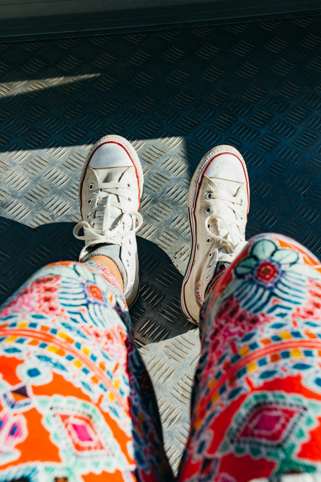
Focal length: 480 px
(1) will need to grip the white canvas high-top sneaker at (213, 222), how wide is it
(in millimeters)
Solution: 79 millimeters, roughly.
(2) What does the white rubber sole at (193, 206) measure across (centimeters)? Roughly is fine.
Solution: Probably around 9 centimeters.
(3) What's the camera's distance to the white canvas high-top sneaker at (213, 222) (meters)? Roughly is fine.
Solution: The depth is 0.67 meters.
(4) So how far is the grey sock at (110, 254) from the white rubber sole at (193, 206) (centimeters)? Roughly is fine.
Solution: My estimate is 16 centimeters.
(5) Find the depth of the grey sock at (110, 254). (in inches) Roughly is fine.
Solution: The camera is 24 inches from the grey sock at (110, 254).
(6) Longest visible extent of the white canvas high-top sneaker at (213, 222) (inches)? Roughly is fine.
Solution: It's about 10 inches long.
